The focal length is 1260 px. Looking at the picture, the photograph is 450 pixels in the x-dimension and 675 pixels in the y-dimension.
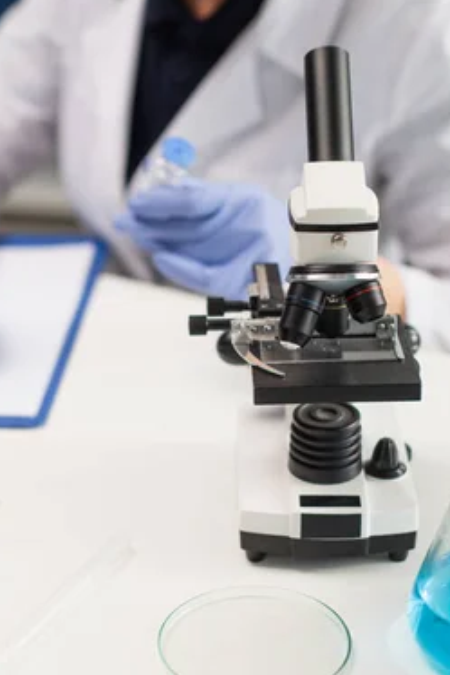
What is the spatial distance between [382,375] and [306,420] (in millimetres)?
67

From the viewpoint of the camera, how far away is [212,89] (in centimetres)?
144

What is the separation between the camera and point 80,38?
1568 mm

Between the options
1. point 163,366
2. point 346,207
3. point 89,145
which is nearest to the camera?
point 346,207

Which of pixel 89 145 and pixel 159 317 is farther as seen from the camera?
pixel 89 145

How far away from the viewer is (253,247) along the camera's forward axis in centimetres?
120

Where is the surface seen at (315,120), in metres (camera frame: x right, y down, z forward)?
(0.06, -0.14, 0.82)

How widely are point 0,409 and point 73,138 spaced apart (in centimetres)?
64

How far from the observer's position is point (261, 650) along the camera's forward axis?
0.74 meters

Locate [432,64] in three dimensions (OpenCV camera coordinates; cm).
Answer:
(22, -29, 136)

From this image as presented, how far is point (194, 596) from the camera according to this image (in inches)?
31.1

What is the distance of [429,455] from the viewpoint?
0.95 meters

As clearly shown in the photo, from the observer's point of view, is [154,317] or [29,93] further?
[29,93]

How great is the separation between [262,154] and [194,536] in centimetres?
70

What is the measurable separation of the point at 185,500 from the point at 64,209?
8.30ft

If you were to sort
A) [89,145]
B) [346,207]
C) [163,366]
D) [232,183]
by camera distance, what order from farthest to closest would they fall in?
[89,145] → [232,183] → [163,366] → [346,207]

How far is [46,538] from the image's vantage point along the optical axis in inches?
33.5

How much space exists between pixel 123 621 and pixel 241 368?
0.35 m

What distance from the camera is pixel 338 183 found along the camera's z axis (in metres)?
0.75

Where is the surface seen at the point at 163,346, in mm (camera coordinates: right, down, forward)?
(-56, 8, 1142)

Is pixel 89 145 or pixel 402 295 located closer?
pixel 402 295

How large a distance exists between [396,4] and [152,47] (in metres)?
0.30

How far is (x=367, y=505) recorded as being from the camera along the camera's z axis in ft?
2.62
